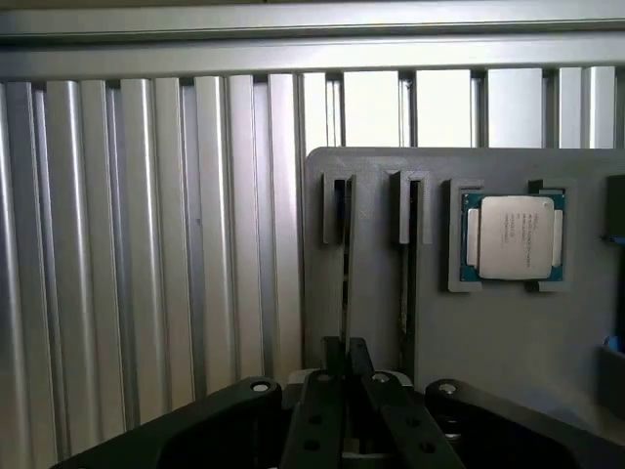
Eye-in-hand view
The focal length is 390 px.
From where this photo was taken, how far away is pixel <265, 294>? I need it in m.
Pixel <265, 294> sits about 0.212 metres away.
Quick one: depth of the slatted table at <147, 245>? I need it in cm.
Its depth is about 21.0 centimetres.
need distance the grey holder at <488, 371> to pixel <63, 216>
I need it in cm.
About 24.7 centimetres apart.
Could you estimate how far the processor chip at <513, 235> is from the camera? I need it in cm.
18.8 centimetres or so.
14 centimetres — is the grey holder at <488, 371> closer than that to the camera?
No.
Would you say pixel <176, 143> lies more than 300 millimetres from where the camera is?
No.
